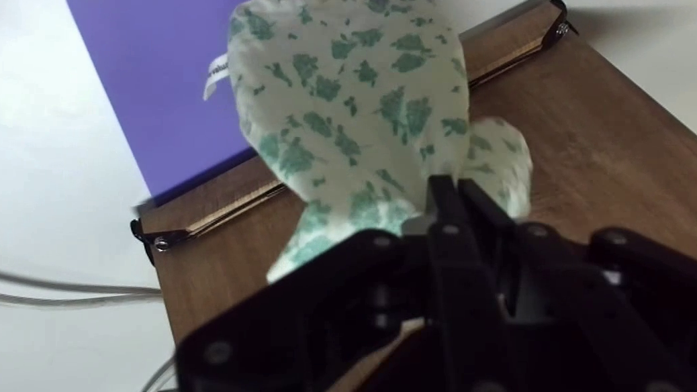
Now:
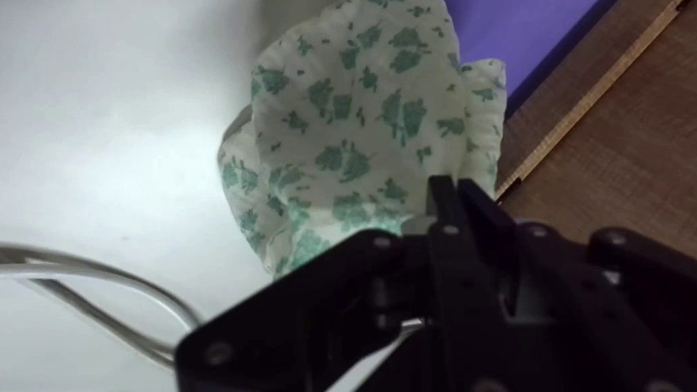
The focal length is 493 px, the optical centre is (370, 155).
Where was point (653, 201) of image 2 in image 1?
hidden
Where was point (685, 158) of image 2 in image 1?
hidden
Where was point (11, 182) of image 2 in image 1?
out of view
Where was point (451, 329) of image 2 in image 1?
on the gripper
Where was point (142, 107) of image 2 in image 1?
out of view
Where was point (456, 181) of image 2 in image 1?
on the gripper
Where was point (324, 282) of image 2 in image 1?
on the gripper
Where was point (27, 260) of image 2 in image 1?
out of view
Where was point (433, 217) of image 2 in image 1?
on the gripper
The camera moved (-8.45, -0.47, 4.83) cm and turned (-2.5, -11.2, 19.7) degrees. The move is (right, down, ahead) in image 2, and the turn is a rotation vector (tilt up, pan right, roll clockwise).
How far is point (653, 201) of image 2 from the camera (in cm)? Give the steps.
In image 1: hidden, so can't triangulate
Estimated depth ≈ 30.7 cm
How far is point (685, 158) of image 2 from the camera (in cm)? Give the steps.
In image 1: hidden, so can't triangulate
Estimated depth ≈ 30.7 cm
